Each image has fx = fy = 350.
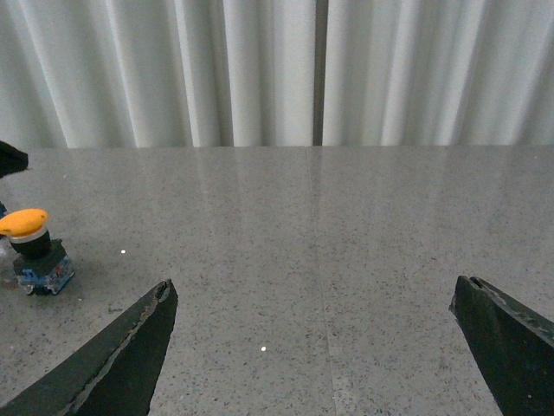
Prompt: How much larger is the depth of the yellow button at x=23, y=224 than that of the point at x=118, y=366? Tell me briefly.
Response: 22.4 centimeters.

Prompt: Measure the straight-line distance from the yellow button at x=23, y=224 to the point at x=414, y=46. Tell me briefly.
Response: It's about 62.7 centimeters.

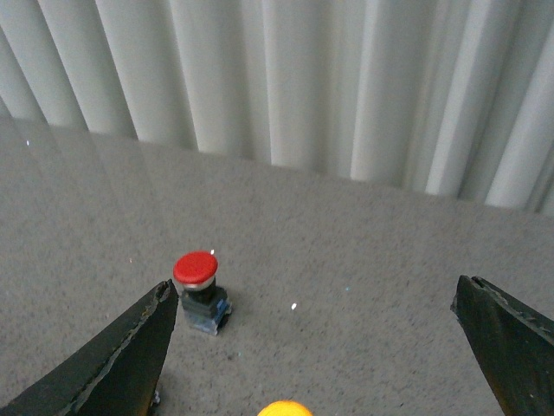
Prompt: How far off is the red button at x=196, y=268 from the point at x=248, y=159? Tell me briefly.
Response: They're about 41.8 centimeters apart.

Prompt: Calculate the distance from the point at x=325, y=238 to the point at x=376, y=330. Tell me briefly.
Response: About 14.2 centimeters.

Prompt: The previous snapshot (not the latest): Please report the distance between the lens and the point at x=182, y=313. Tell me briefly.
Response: The camera is 30.7 centimeters from the point at x=182, y=313.

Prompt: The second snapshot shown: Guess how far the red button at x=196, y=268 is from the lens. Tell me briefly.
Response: Around 29.4 centimeters.

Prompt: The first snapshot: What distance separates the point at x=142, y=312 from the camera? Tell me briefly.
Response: That's 8.2 centimeters.

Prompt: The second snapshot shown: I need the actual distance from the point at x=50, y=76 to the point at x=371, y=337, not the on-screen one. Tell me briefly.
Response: About 80.3 centimeters apart.

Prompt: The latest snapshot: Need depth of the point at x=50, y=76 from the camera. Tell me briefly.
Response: Maybe 72.2 centimeters.

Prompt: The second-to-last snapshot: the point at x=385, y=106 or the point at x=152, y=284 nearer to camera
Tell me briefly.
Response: the point at x=152, y=284

